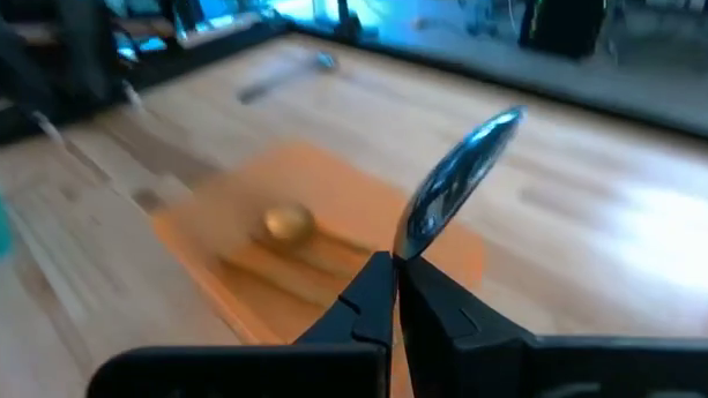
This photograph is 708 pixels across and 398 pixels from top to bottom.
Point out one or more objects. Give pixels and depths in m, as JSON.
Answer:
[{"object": "smooth silver spoon", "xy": [456, 178], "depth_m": 0.090}]

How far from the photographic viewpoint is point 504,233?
29.3 cm

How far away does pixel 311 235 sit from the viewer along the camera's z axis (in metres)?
0.307

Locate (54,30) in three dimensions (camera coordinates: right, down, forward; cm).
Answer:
(-19.7, -11.1, 24.8)

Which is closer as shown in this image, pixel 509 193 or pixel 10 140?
pixel 509 193

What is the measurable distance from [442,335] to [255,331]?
8.42 inches

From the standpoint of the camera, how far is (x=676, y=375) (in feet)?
0.113

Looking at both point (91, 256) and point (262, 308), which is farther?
point (91, 256)

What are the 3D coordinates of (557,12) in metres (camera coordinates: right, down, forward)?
(1.370, -1.262, 2.503)

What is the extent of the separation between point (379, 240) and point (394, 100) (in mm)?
231

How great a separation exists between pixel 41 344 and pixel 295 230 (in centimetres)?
18.8

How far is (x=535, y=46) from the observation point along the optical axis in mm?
2568

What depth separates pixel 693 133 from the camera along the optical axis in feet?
1.194

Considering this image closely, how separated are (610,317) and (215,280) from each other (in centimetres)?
27.2

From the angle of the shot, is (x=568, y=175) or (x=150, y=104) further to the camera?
(x=150, y=104)

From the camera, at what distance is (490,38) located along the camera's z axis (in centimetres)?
273.5

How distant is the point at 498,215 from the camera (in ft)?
1.009

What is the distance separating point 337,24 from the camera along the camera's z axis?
64.3 cm
